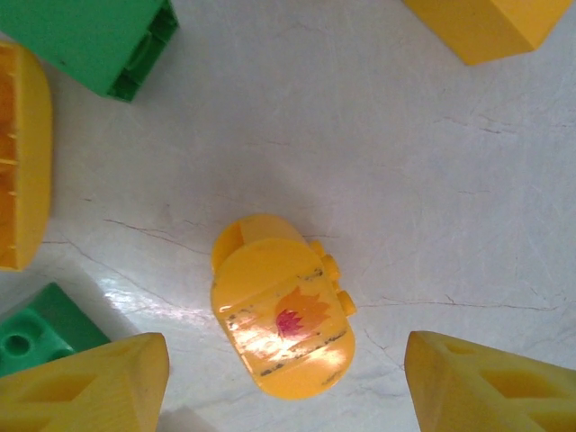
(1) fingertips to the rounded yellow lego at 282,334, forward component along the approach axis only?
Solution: 2.0 centimetres.
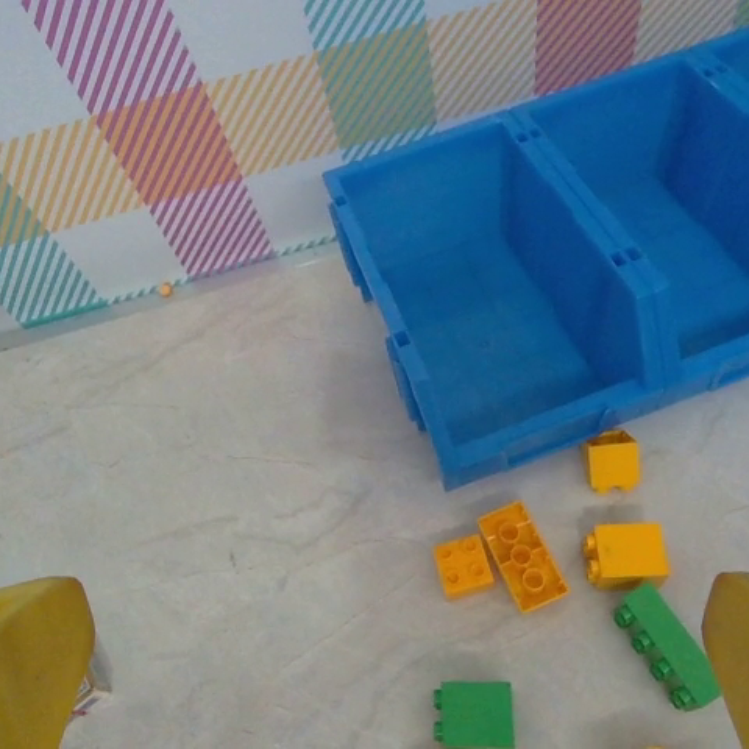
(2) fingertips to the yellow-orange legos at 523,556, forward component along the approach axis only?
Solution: 23.0 centimetres.
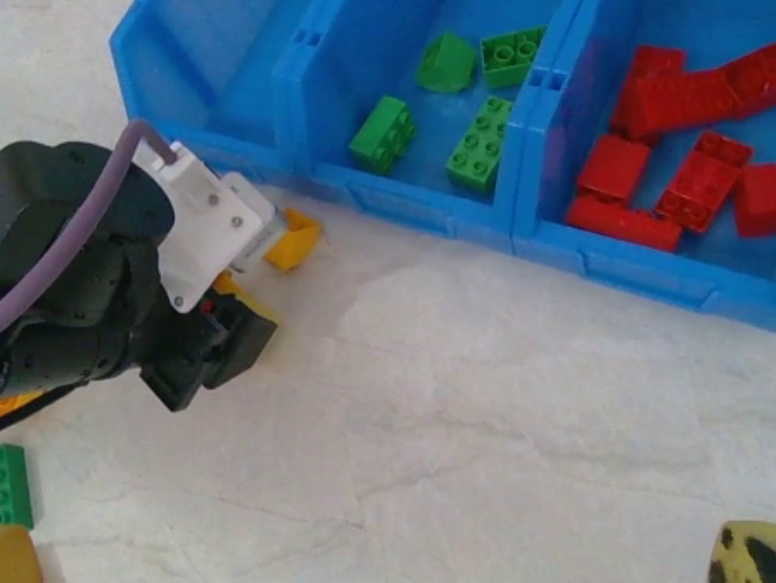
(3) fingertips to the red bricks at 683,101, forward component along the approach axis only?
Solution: 35.9 centimetres.
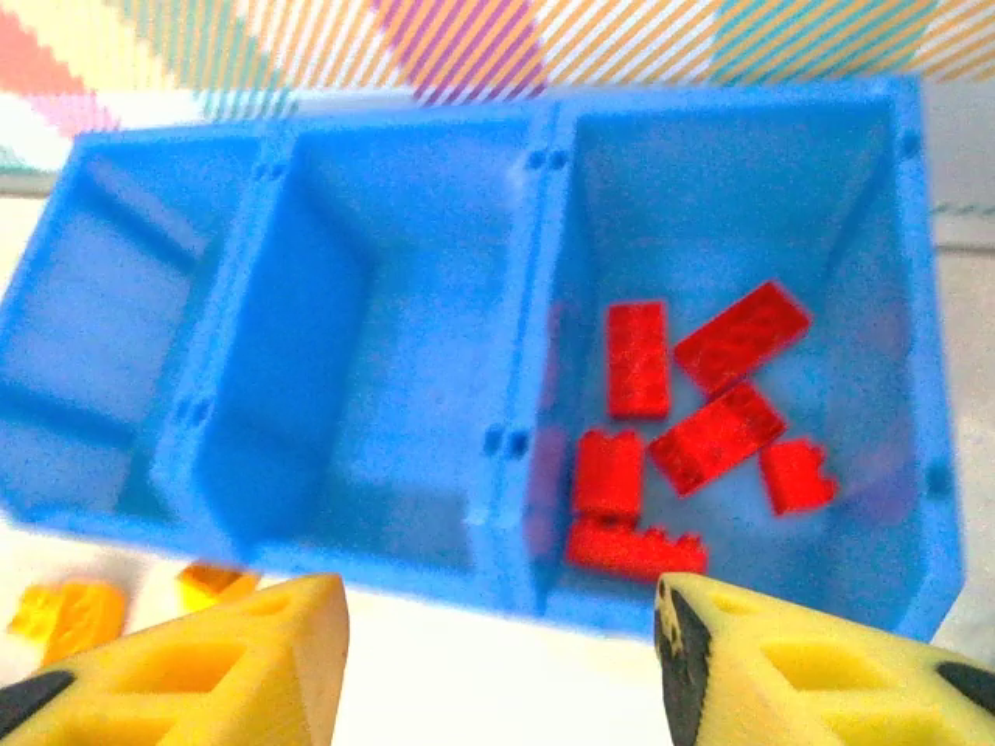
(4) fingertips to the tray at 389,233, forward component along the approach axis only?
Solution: 33.4 centimetres.
